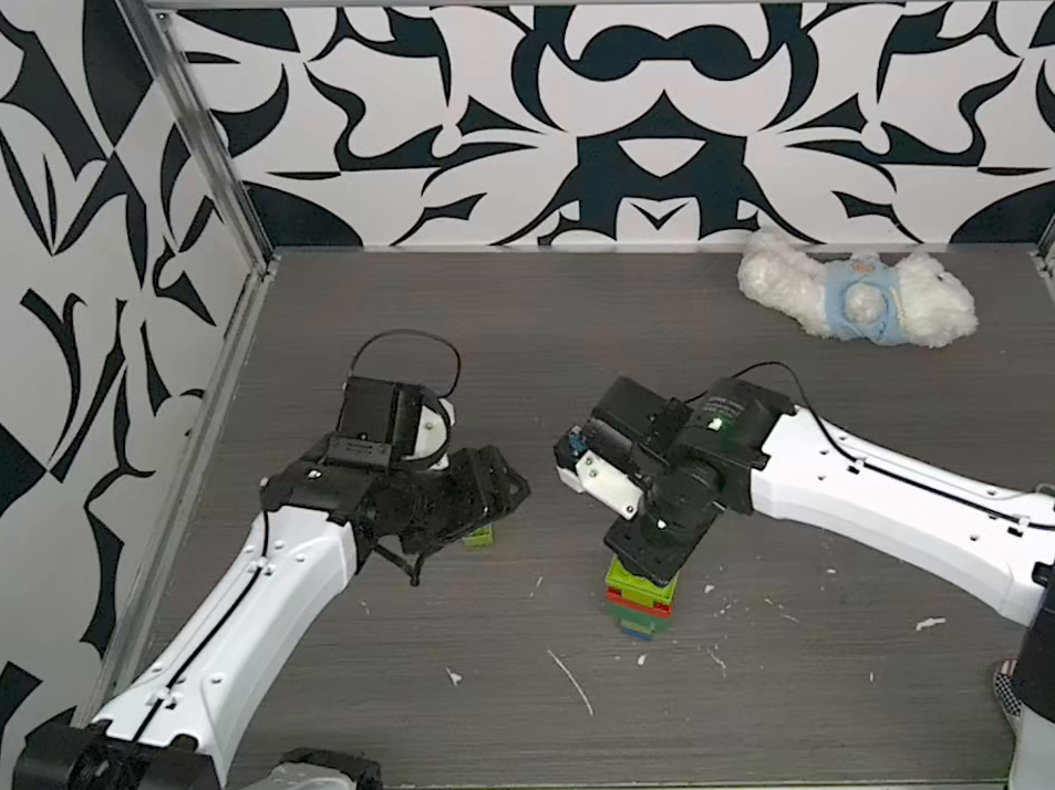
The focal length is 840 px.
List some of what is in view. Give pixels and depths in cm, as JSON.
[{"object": "white plush toy", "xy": [913, 300], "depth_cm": 105.4}]
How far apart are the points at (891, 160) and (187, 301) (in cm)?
96.7
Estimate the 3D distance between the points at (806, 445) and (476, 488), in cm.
32.2
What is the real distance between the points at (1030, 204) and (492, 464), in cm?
89.8
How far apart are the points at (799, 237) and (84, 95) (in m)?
0.92
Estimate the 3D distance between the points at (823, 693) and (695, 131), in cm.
69.8
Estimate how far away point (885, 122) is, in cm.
112.2
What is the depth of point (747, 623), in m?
0.89
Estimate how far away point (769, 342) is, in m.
1.12
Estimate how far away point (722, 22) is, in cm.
100.3
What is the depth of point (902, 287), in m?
1.07
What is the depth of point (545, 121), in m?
1.11
